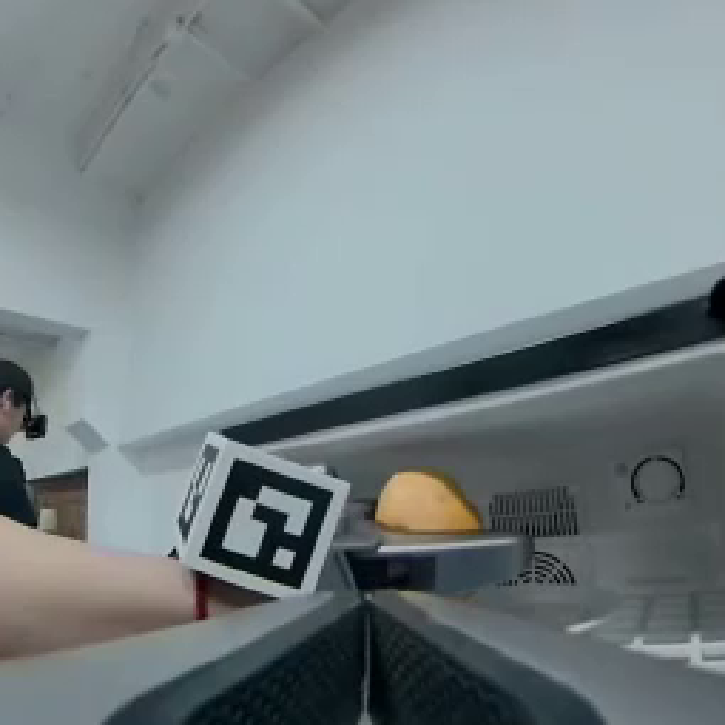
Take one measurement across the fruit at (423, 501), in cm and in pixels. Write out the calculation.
Real size ≈ 5.8 cm
Edges: (376, 501), (467, 501)
Apparent size = 467 - 376 = 91 px
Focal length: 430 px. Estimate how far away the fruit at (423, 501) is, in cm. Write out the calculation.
Distance = focal length · real size / apparent size = 430 · 5.8 / 91 = 27.4 cm
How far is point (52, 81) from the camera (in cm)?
178.8
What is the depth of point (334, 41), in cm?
146.9
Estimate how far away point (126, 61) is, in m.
1.782
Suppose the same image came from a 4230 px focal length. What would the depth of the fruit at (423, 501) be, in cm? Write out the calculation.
Distance = focal length · real size / apparent size = 4230 · 5.8 / 91 = 269.6 cm
